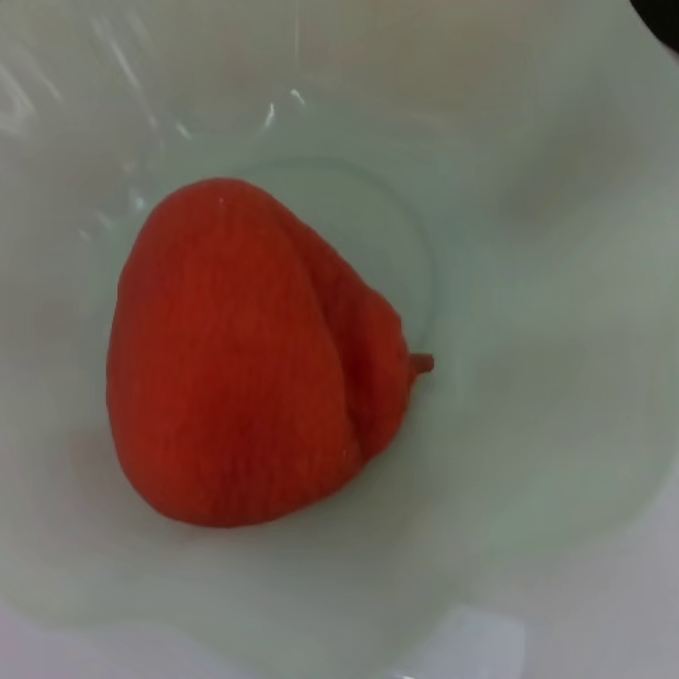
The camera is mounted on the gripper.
Which direction, right or left, would a robot push the plate near 536,277 to get it to the orange near 241,427?
left

The orange near 241,427 wider than 190 millimeters?
no

If the robot picked up the orange near 241,427 and carried it over to the plate near 536,277, would it move up or down in the image?
up

